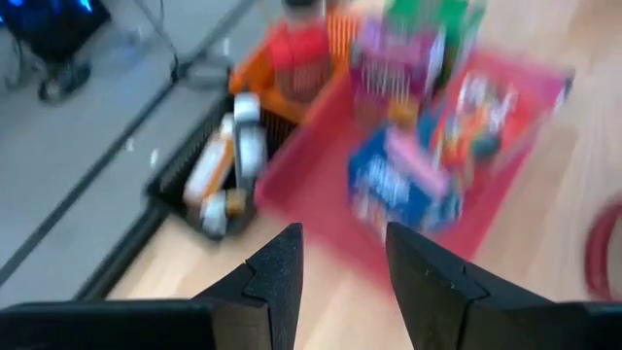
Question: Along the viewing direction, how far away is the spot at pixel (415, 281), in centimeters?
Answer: 8.1 cm.

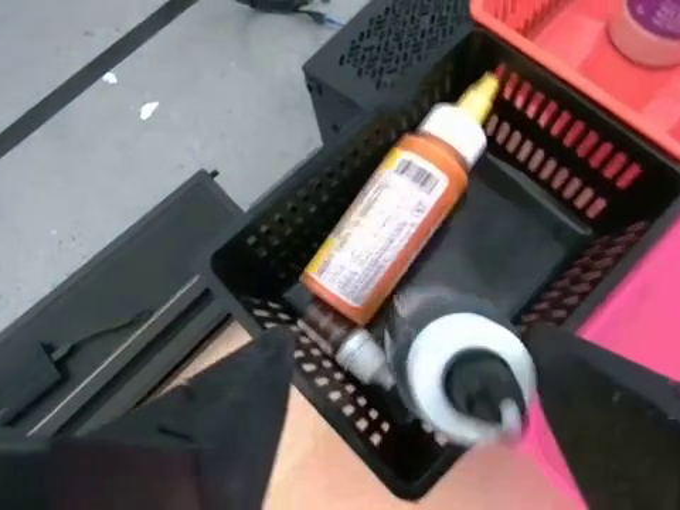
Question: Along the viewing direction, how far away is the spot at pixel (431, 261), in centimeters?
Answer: 21.1 cm.

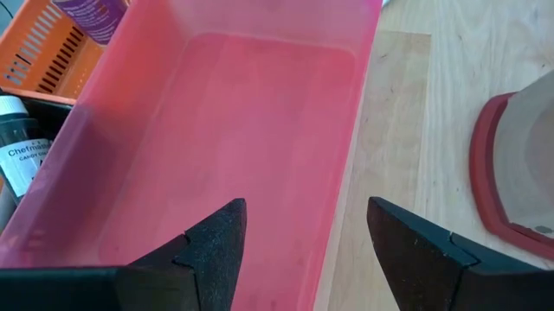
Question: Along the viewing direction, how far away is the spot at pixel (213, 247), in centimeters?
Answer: 6.9 cm.

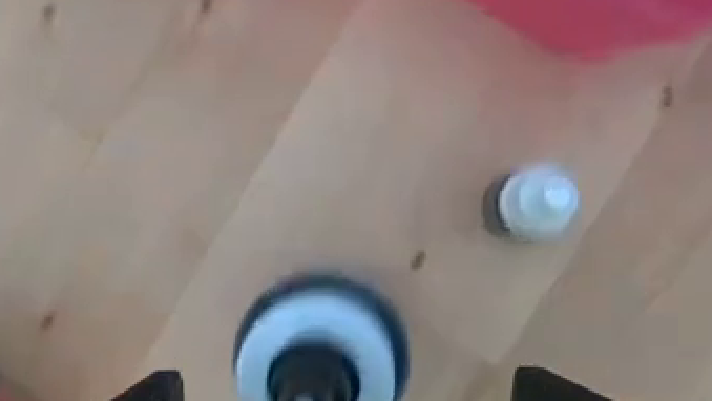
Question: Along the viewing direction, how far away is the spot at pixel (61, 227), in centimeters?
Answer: 20.6 cm.

